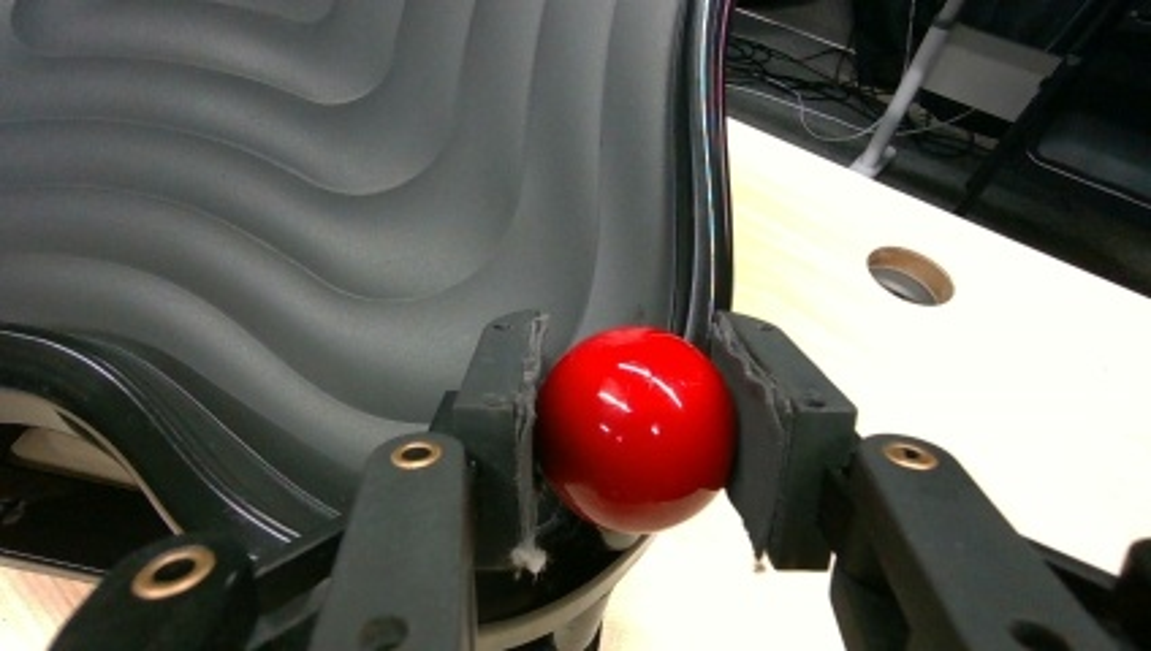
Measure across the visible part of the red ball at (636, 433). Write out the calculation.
Real size ~ 3.2 cm
Edges: (636, 326), (636, 533)
Size in pixels = 533 - 326 = 207 px
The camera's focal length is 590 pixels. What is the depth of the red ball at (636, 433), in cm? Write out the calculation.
Depth = focal length * real size / size in pixels = 590 * 3.2 / 207 = 9.1 cm
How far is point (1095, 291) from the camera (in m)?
0.351
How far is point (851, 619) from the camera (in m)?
0.070
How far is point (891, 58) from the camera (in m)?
1.718
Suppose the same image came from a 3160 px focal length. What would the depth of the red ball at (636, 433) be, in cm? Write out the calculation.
Depth = focal length * real size / size in pixels = 3160 * 3.2 / 207 = 48.9 cm
